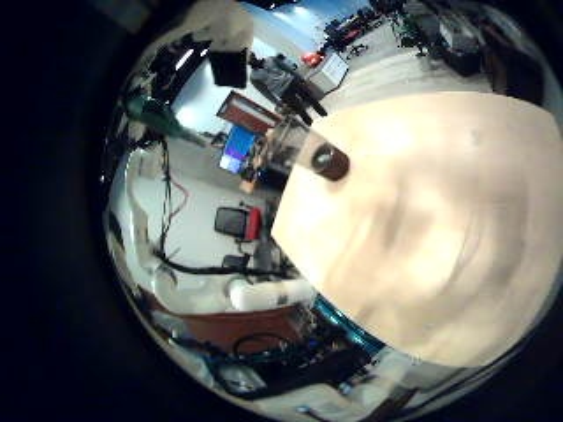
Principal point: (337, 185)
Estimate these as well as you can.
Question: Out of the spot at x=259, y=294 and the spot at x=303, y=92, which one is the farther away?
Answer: It would be the spot at x=303, y=92.

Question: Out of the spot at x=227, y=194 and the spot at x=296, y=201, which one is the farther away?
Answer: It would be the spot at x=227, y=194.

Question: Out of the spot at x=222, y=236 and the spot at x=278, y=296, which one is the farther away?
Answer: It would be the spot at x=222, y=236.

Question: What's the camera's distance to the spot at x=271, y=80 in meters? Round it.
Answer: Approximately 1.3 metres.

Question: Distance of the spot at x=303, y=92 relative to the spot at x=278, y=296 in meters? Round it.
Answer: Somewhere around 2.1 metres.

